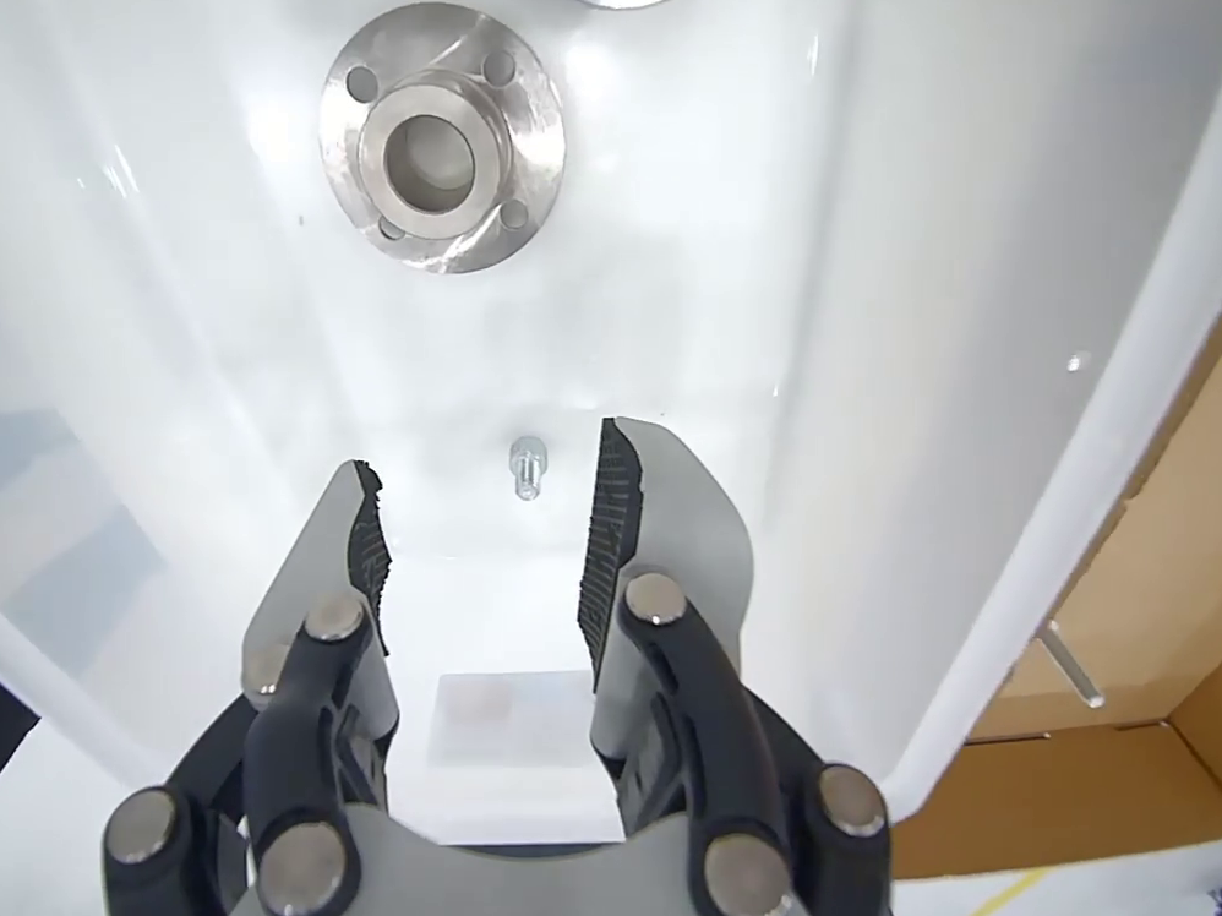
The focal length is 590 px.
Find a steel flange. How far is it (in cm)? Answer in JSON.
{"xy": [443, 140], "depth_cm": 12.5}
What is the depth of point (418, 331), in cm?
17.1
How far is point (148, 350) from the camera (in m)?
0.18
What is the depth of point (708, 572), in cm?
9.4
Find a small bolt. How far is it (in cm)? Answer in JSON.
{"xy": [524, 468], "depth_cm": 19.4}
